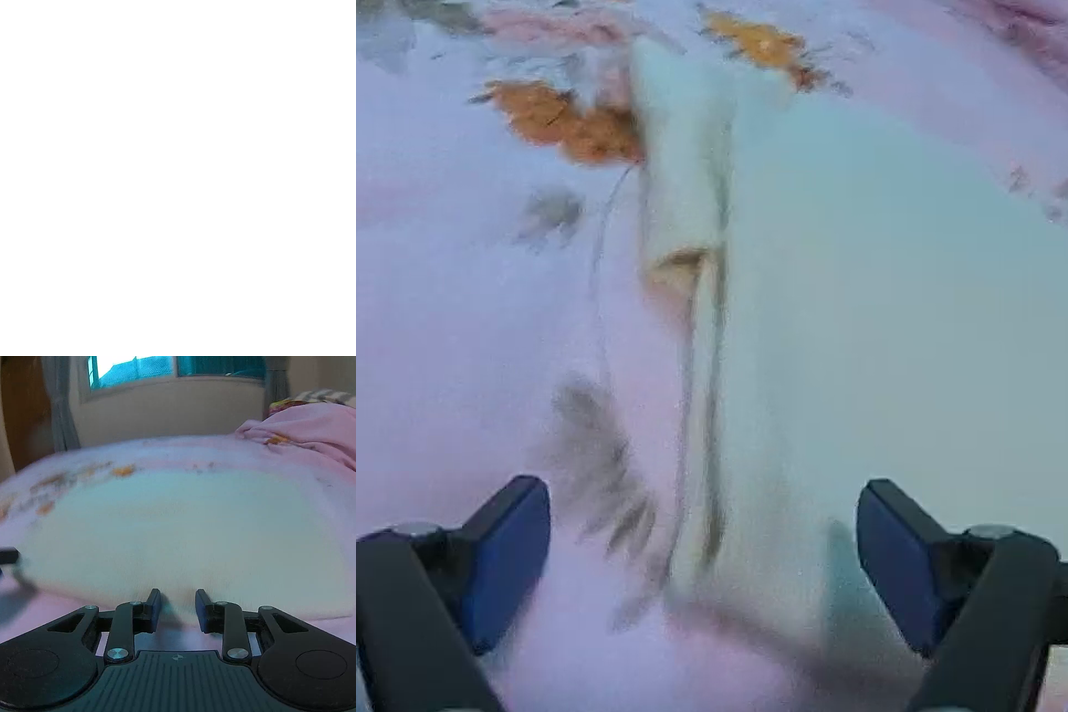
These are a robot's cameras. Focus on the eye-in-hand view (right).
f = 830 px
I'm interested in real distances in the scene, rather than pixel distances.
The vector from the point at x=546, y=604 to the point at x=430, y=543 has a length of 4.1 centimetres.
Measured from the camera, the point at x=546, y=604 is 14.0 centimetres away.
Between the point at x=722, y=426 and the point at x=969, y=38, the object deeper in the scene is the point at x=969, y=38.
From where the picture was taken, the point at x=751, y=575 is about 16.4 centimetres away.
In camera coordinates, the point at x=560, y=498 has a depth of 15.9 centimetres.
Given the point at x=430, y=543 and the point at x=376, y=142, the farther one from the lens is the point at x=376, y=142.
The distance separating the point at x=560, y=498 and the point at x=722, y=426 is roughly 4.8 centimetres.
